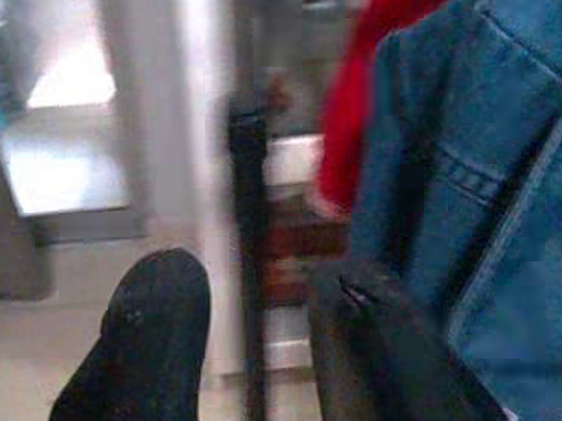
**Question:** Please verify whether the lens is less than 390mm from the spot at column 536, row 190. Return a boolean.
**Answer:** True

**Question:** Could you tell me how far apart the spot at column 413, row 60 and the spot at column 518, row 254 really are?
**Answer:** 97mm

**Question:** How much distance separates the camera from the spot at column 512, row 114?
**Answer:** That's 243mm.

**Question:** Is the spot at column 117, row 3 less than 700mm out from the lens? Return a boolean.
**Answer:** False

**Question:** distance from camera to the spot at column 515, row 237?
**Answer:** Estimated at 252mm.

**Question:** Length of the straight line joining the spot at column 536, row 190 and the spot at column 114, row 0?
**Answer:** roughly 908mm

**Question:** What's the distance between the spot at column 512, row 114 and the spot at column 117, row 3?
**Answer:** Close to 891mm.

